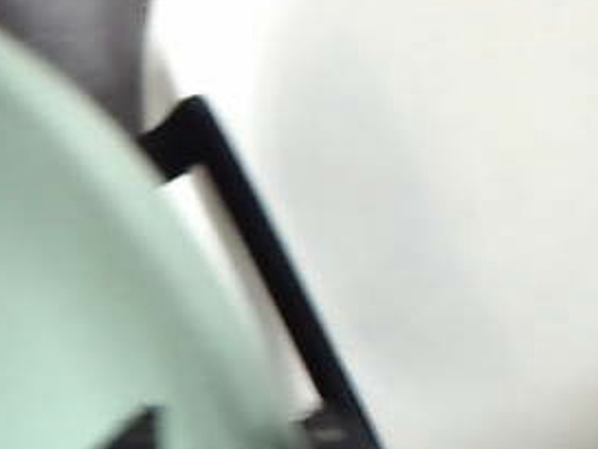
> Give me the difference in range between the point at x=267, y=12 and the point at x=104, y=335, the first being farther. (in centimeters) Answer in JSON.
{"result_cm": 8.4}
> In this picture, how far from the camera is the point at x=69, y=256? (in centimeters) Answer in JSON.
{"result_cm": 18.4}
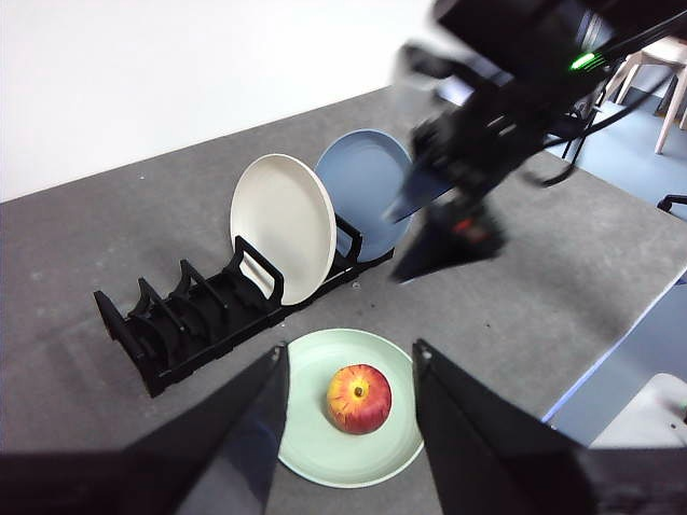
> Give me the difference in range between the point at x=319, y=131 and the point at x=3, y=412, the first being farther. (in centimeters) Answer in JSON.
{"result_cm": 49.6}
> In this picture, how far from the camera is the apple at x=359, y=398? (in centimeters) Answer in JSON.
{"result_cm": 51.4}
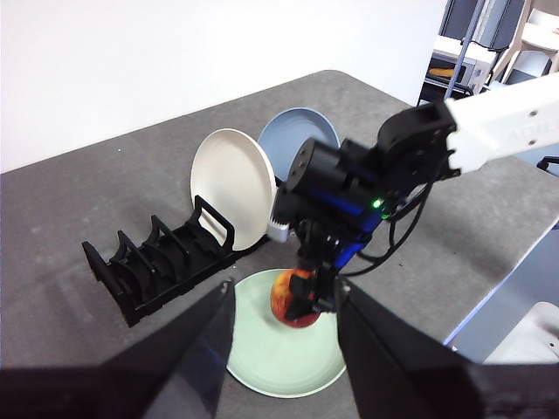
> Give me the difference in range between the cream-white plate at x=234, y=187 and the green plate at x=275, y=358, the first being farther. (in centimeters) Answer in JSON.
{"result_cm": 12.9}
> In this picture, how far from the camera is the apple at x=280, y=296? (in centimeters) Answer in JSON.
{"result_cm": 52.5}
